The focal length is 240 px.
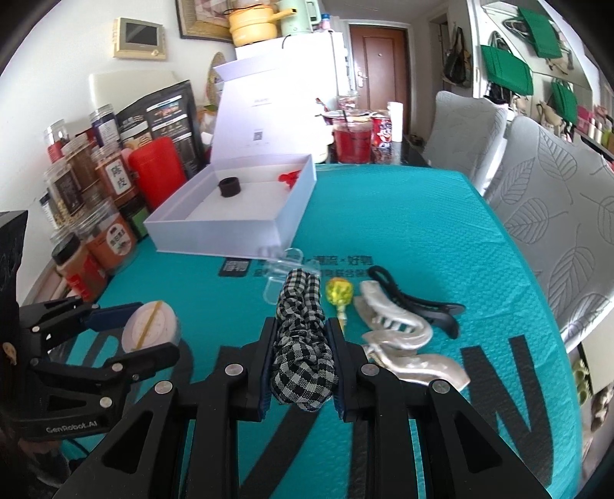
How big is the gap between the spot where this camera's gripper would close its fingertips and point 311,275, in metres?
0.032

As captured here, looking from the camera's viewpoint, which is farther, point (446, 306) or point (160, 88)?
point (160, 88)

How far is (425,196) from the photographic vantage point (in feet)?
1.113

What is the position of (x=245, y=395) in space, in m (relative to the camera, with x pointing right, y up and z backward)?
(-0.018, -0.043, -0.067)

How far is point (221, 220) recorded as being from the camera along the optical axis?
0.259 m

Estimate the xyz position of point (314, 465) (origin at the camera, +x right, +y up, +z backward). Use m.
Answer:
(0.009, -0.144, -0.121)

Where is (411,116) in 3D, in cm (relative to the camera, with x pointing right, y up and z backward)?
(171.9, 228.6, -289.8)

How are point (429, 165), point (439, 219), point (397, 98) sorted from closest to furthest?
point (439, 219) < point (429, 165) < point (397, 98)

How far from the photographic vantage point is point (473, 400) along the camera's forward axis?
0.426 feet

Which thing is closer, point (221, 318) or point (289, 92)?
point (221, 318)

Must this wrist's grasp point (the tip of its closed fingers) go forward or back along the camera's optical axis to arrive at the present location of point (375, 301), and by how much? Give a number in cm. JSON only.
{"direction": "forward", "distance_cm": 5.4}

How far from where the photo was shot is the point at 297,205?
32.0cm

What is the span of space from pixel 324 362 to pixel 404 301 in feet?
0.451

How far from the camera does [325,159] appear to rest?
1.641 ft

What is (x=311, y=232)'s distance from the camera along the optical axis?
315mm

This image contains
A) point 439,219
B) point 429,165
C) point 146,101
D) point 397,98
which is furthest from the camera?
point 397,98

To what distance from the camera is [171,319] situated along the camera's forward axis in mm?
147

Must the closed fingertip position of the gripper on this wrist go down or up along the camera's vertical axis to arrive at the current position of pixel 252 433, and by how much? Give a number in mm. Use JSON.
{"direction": "down", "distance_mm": 94}

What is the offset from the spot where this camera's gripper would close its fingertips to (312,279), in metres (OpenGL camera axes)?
(0.006, 0.026, -0.012)

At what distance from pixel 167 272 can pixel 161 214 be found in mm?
104

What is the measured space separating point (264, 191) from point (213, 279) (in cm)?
21.1

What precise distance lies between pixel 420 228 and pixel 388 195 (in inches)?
3.62

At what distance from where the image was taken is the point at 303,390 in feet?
0.226

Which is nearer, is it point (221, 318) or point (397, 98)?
point (221, 318)

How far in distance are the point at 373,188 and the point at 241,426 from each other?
1.249ft

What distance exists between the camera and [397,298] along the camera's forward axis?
196 mm

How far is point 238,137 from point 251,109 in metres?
0.068
